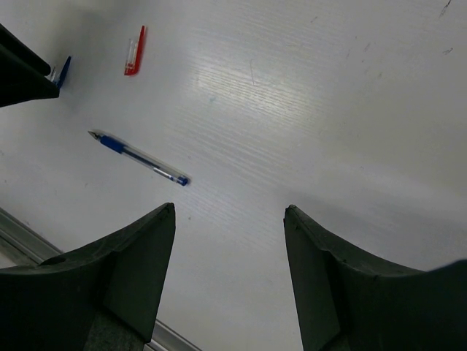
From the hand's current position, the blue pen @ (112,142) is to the left.
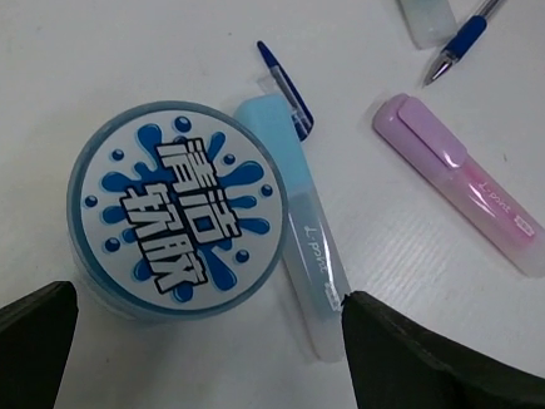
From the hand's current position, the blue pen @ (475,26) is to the right.
